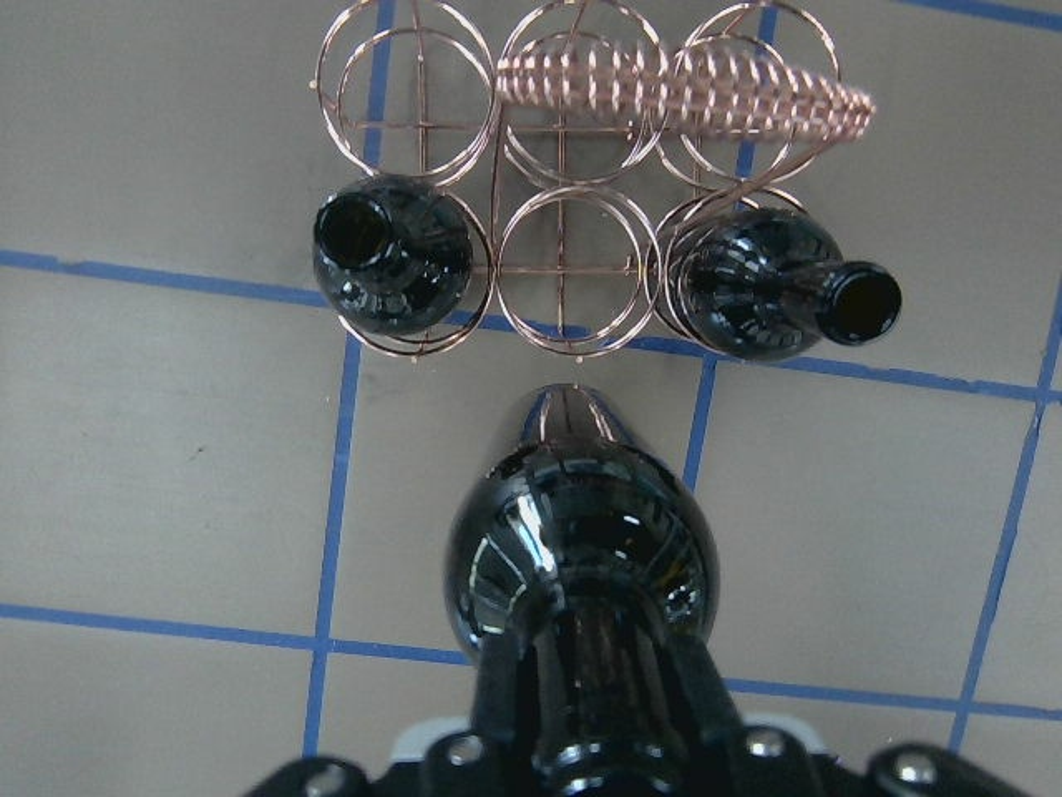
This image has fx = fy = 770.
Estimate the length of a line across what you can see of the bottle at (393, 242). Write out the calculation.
Real span ≈ 6.8 cm
Opposite edges: (393, 176), (393, 334)
Span in the image = 334 − 176 = 158 px
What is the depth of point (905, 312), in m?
0.52
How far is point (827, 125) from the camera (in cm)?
19.1
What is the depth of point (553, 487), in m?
0.19
